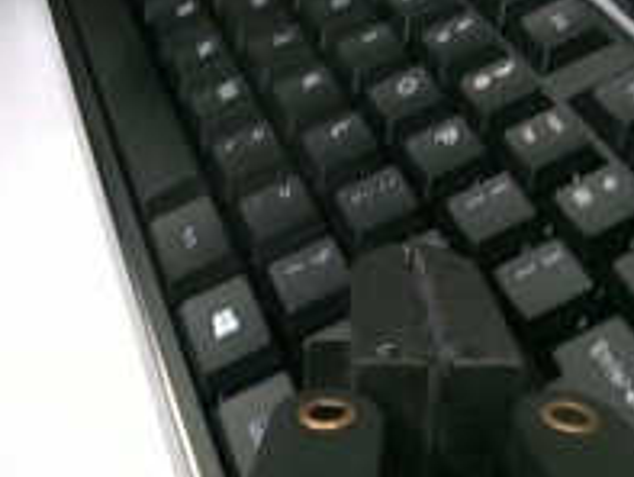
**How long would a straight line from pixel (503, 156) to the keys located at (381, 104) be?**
About 3.1 cm

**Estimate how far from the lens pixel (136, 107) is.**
About 18.2 cm

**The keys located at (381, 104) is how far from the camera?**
About 16.2 cm

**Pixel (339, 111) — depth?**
About 16.7 cm

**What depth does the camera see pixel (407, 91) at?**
About 16.2 cm

